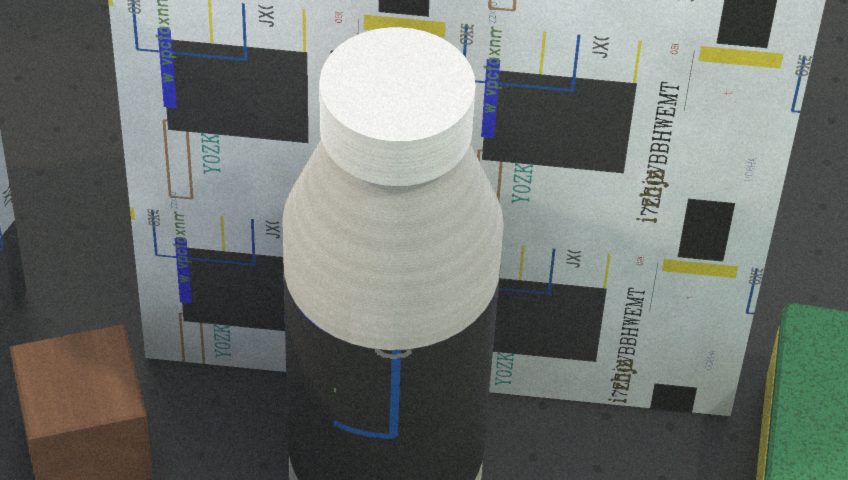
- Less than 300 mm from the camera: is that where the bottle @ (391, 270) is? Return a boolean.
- false
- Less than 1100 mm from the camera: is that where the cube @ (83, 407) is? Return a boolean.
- true
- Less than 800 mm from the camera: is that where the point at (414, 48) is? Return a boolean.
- true
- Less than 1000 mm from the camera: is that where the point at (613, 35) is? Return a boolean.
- true
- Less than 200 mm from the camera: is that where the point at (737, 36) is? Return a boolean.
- false
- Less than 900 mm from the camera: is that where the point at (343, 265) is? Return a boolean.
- true
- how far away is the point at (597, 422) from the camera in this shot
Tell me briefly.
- Maybe 567 mm.
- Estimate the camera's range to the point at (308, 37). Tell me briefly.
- Approximately 481 mm.
